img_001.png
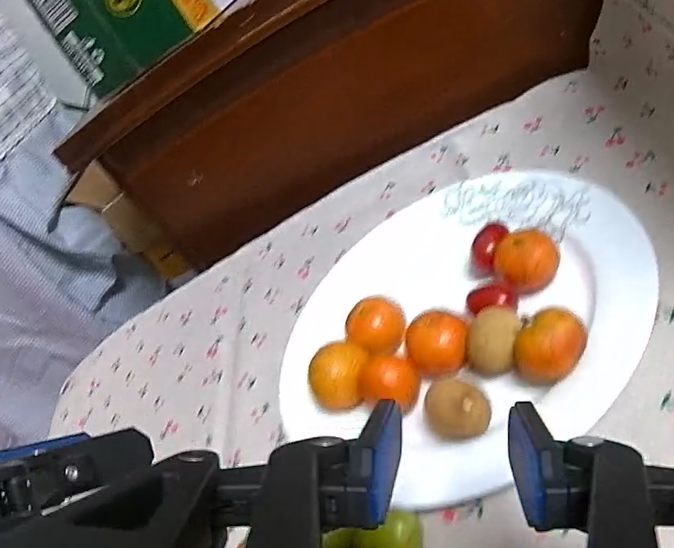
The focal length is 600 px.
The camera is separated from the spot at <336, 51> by 41.0 cm.
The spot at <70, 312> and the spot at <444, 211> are 51.8 cm apart.
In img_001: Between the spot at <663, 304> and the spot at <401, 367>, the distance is 12.2 cm.
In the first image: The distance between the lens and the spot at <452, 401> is 23.6 cm.
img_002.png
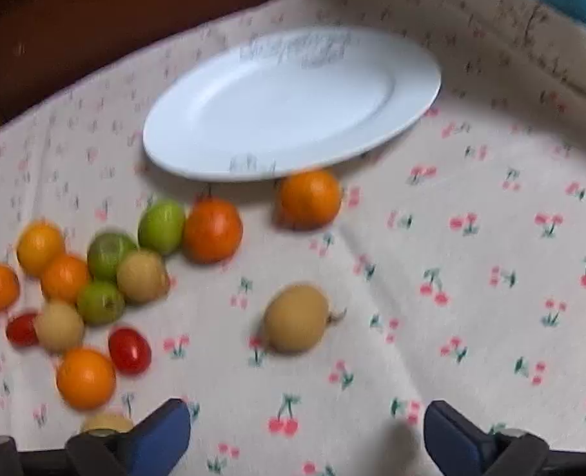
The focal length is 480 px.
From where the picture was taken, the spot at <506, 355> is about 17.7 cm away.
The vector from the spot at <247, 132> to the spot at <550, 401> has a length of 23.7 cm.
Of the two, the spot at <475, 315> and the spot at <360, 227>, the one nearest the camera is the spot at <475, 315>.
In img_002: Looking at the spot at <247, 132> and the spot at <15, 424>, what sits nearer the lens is the spot at <15, 424>.
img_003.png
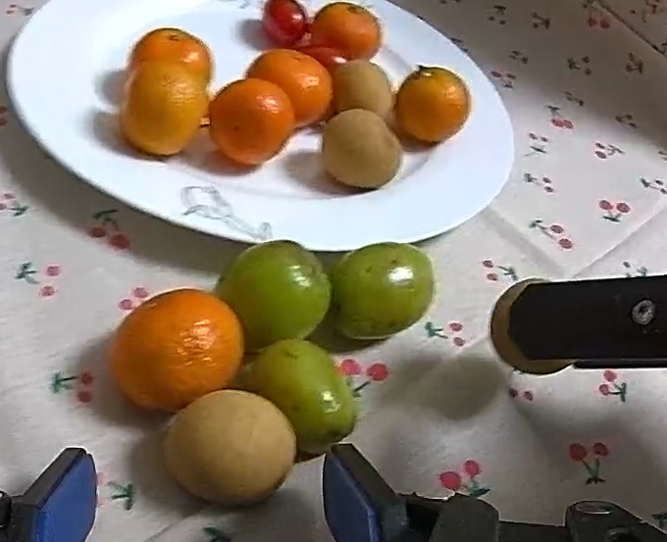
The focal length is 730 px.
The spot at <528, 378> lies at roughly 22.2 cm from the camera.
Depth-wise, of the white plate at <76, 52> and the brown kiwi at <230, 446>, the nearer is the brown kiwi.
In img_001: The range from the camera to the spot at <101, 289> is 71.5 cm.
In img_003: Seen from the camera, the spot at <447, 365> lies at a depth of 21.9 cm.
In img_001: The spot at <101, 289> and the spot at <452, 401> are 59.2 cm apart.
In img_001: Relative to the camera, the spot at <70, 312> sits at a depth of 68.1 cm.
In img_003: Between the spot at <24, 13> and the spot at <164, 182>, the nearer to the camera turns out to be the spot at <164, 182>.
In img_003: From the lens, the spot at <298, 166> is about 26.3 cm away.
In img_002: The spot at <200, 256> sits 24.1 cm from the camera.
